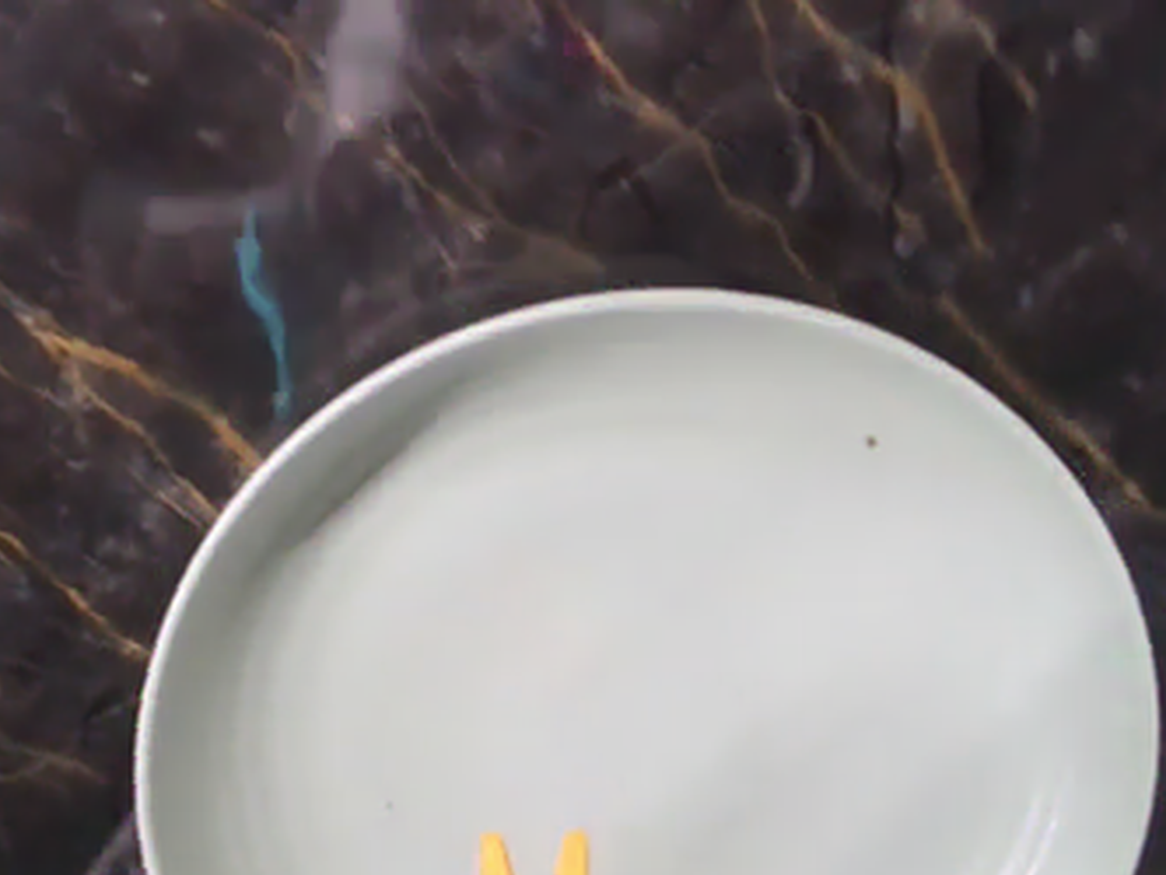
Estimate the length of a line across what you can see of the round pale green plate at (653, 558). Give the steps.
Real size ≈ 19.1 cm
Edge pixels: (156, 662), (1162, 727)
Size in pixels = √((1162 − 156)² + (727 − 662)²) = 1008 px
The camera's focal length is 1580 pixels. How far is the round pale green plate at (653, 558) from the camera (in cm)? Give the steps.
Depth = focal length × real size / size in pixels = 1580 × 19.1 / 1008 = 29.9 cm
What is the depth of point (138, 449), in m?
0.306
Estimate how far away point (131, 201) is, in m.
0.290
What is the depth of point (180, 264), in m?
0.295
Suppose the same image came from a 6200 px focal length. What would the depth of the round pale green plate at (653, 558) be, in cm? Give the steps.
Depth = focal length × real size / size in pixels = 6200 × 19.1 / 1008 = 117.5 cm
